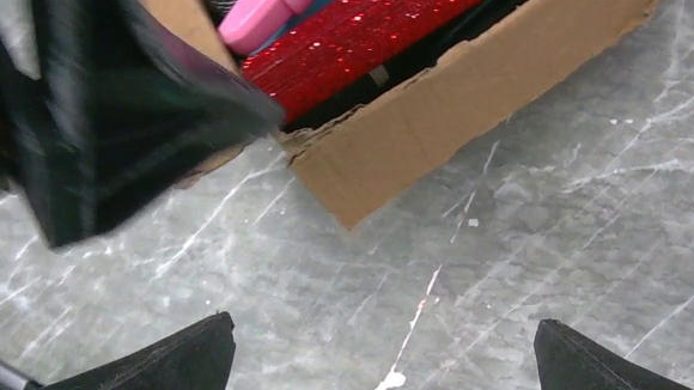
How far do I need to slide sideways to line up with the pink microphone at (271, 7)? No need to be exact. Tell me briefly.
About 2 inches left.
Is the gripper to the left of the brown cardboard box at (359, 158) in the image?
no
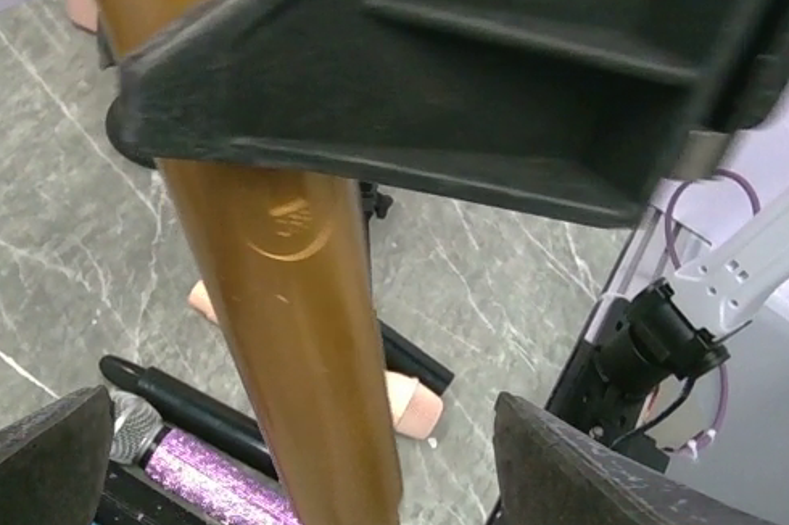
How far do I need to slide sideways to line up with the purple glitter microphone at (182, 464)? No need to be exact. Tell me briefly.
About 4 inches left.
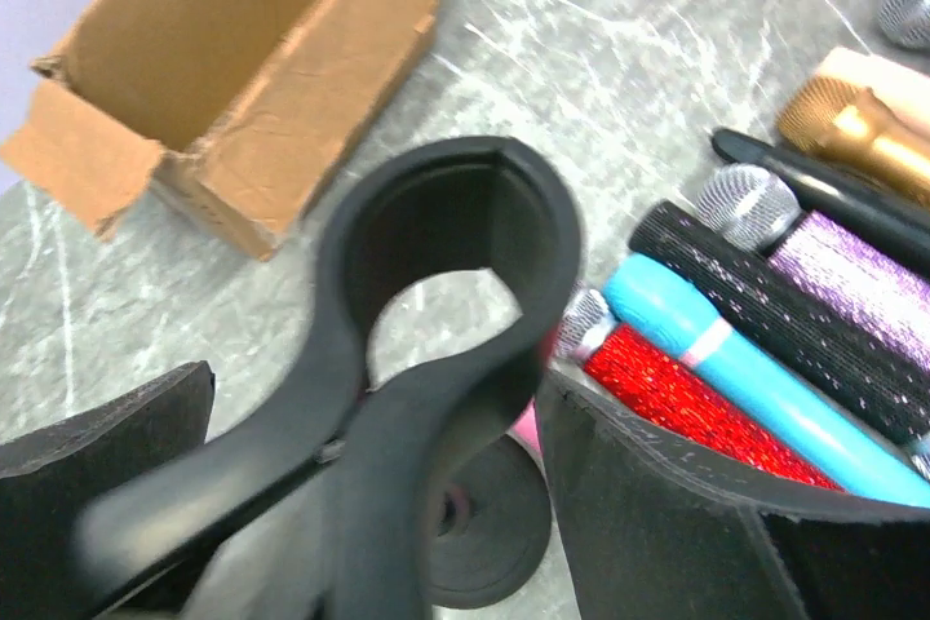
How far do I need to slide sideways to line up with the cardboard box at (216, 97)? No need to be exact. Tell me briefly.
About 6 inches left.
